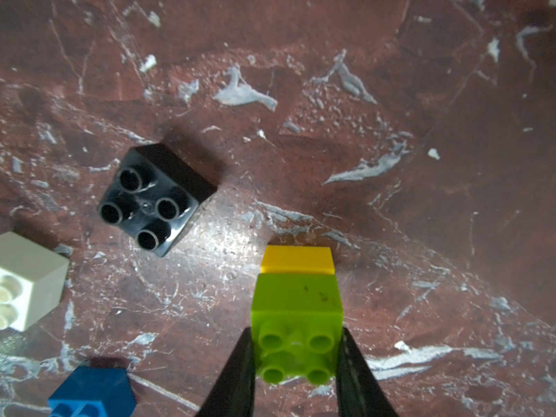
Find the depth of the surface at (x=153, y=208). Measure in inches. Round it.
4 inches
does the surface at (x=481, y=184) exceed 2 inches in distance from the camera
yes
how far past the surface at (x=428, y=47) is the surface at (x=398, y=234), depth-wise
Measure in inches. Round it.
1 inch
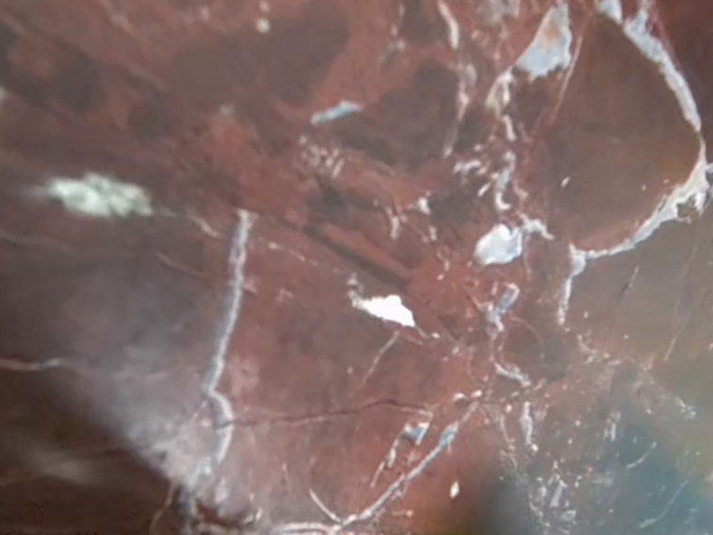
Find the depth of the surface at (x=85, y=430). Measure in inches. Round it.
3 inches
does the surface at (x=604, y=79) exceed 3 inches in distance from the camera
yes
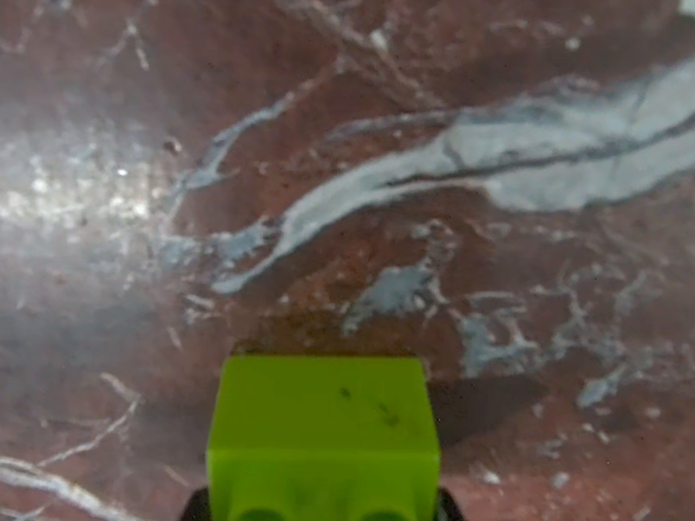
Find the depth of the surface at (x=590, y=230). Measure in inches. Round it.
4 inches
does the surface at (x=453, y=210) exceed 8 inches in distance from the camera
no
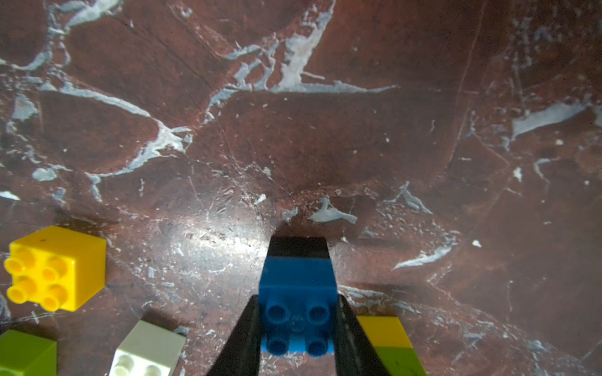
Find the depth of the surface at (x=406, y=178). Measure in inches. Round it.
4 inches
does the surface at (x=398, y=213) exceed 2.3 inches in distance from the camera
yes
